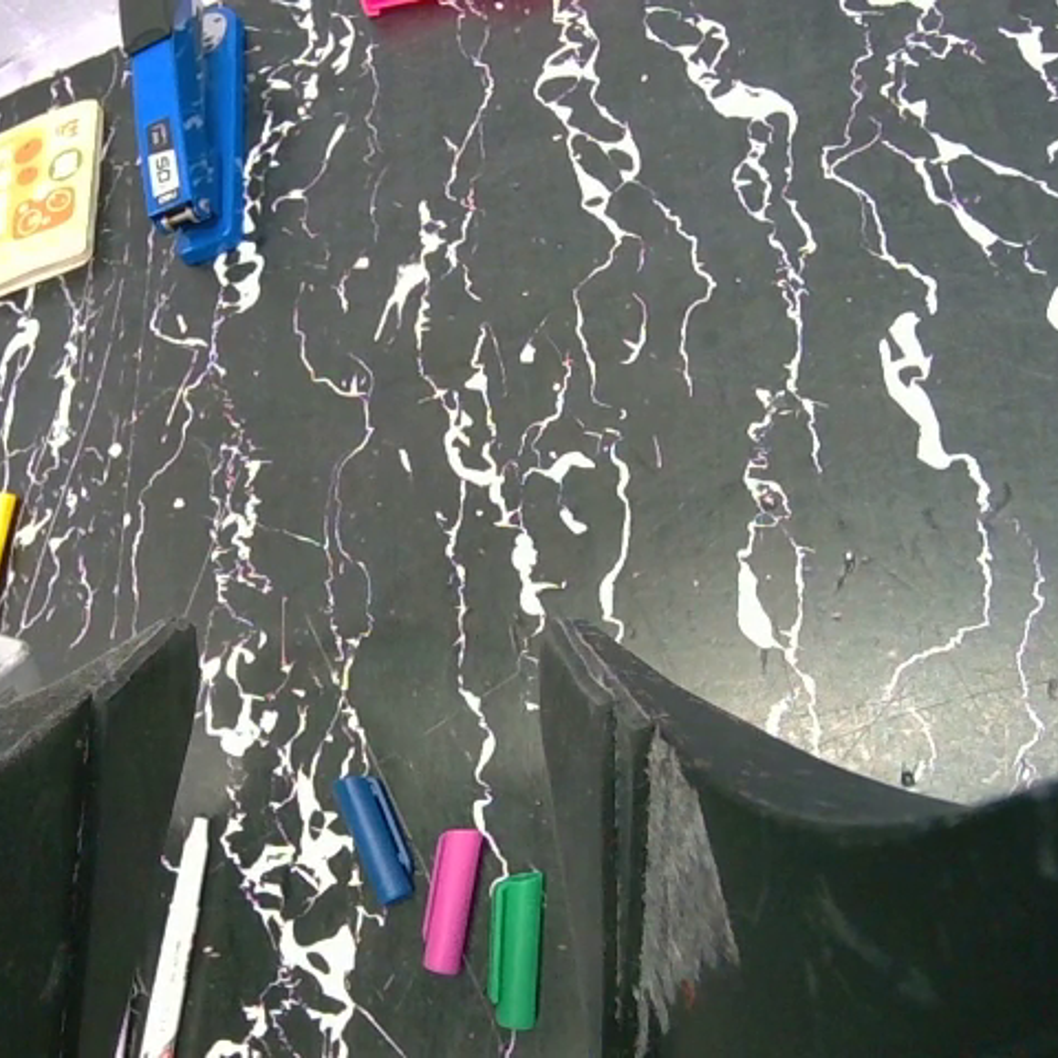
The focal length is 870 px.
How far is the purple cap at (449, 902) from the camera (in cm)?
25.2
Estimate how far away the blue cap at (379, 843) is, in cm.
27.0
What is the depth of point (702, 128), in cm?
31.8
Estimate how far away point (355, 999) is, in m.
0.271
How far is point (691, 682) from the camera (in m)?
0.262
